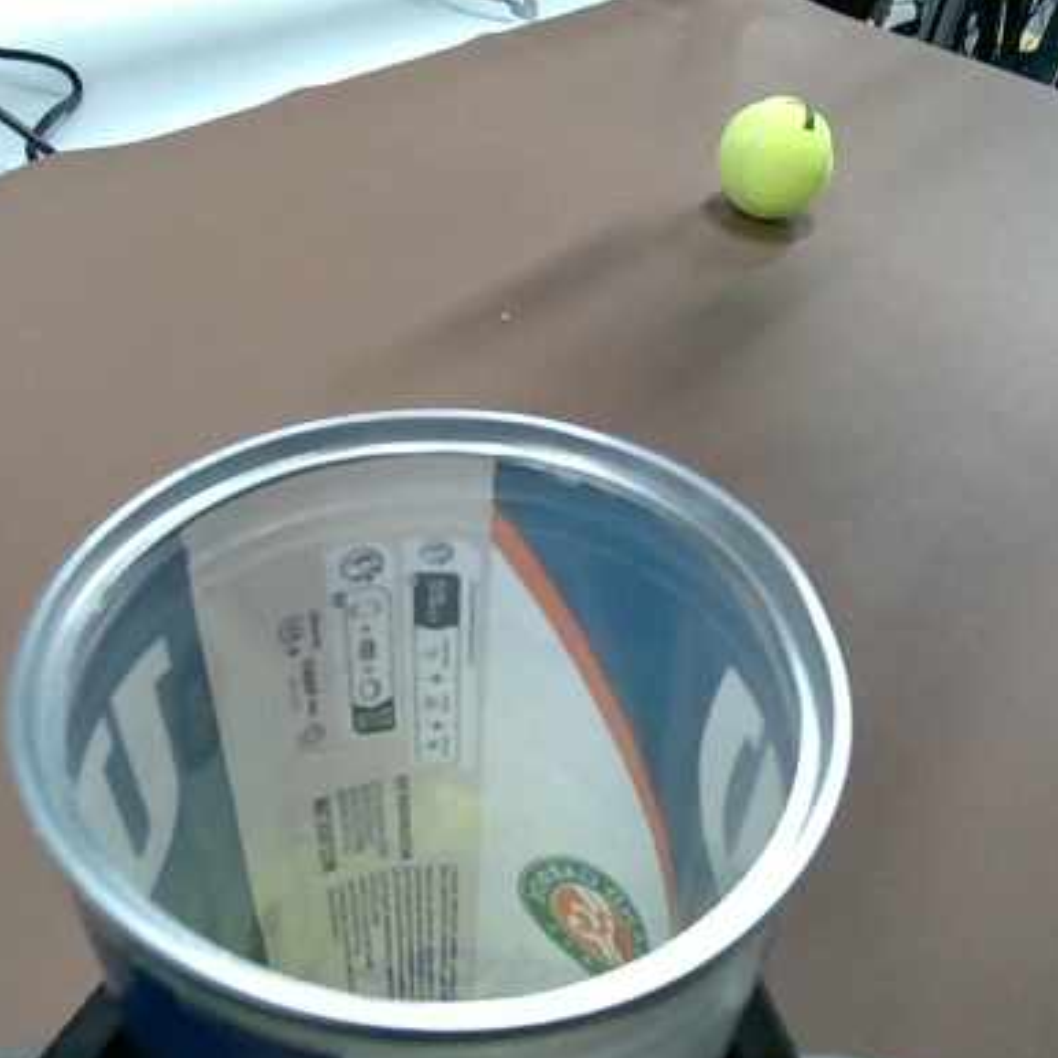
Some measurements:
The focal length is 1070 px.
Does the left half of the photo contain less or more of the tennis ball than the right half? Answer: less
Pushing the tennis ball from its right side in the image, would it travel toward the middle or the edge of the photo? Answer: the middle
